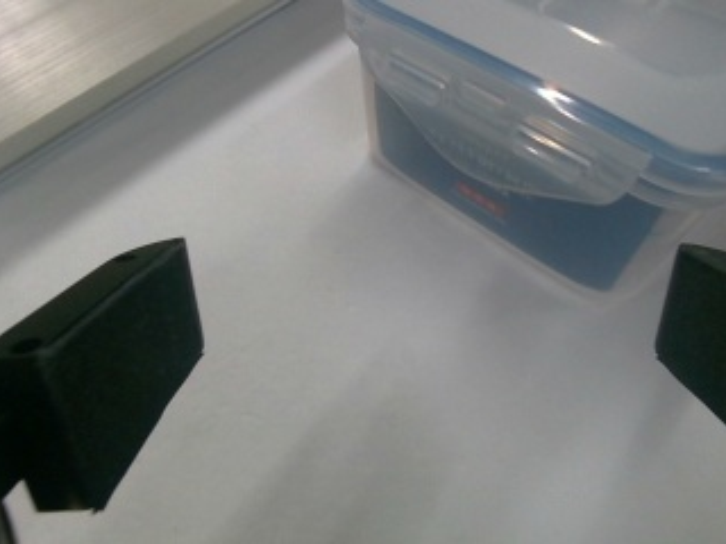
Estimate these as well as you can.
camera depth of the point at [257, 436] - 14.3 centimeters.
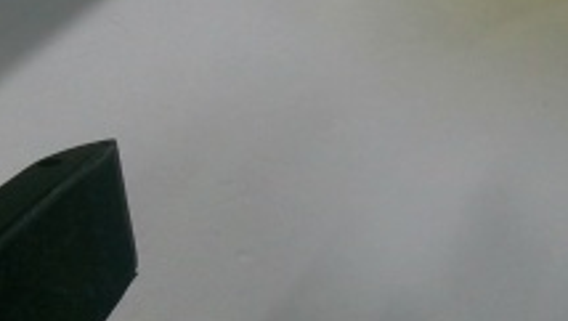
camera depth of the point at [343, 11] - 19.1 centimeters.
